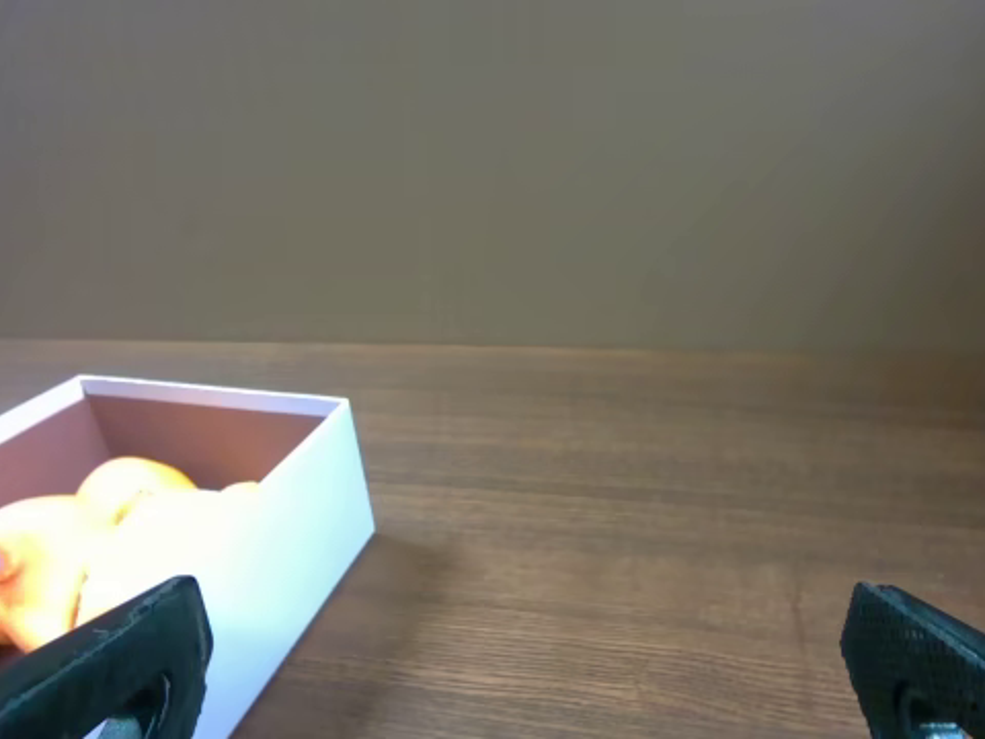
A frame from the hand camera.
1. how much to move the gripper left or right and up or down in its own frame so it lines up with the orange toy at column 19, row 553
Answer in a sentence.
To line the gripper up with the orange toy at column 19, row 553 in its own frame, it should move 22.0 cm to the left and 11.4 cm down.
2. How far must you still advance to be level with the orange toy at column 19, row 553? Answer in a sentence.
In the pointing direction, the distance still to close between the jaws and the orange toy at column 19, row 553 is 14.4 cm.
